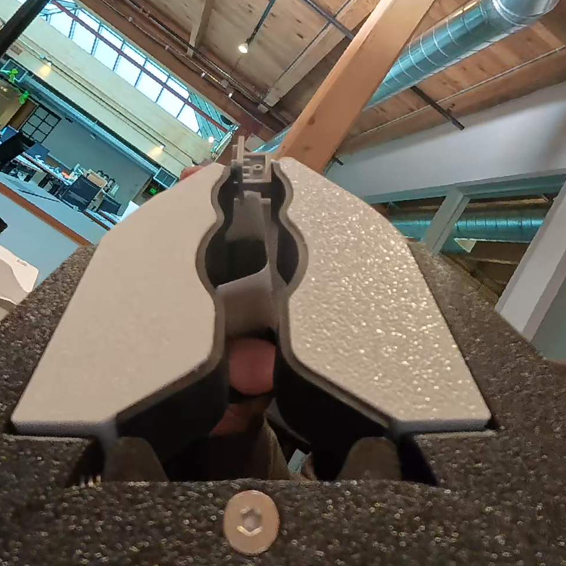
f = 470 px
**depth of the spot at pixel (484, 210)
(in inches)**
Somewhere near 163.8 inches.

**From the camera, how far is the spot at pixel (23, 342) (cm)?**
The spot at pixel (23, 342) sits about 7.5 centimeters away.

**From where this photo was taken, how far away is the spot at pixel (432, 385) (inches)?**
Maybe 2.9 inches.

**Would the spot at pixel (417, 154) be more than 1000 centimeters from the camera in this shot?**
No.

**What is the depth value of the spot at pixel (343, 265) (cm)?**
Somewhere near 9.1 centimeters.

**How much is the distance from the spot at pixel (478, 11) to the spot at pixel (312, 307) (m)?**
Around 2.605 meters, point to point.

